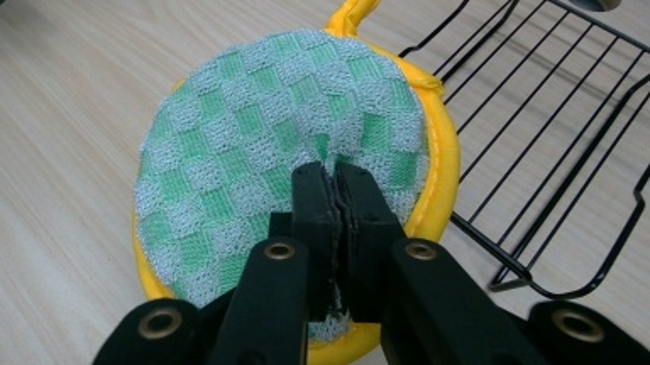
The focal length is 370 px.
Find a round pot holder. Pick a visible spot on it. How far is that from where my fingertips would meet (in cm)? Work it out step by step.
Where the fingertips would meet: at (324, 191), depth ≈ 11.2 cm
Round pot holder: at (305, 97), depth ≈ 11.3 cm
Forward = object depth - fingertip depth = 11.3 - 11.2 = 0.1 cm
Right of the fingertips ≈ -0.6 cm
Down from the fingertips ≈ -2.9 cm
Distance = sqrt(forward^2 + right^2 + down^2) = sqrt(0.1^2 + (-0.6)^2 + (-2.9)^2) = 3.0 cm
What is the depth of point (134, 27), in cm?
30.5
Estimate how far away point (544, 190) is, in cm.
23.9
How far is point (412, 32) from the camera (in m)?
0.300
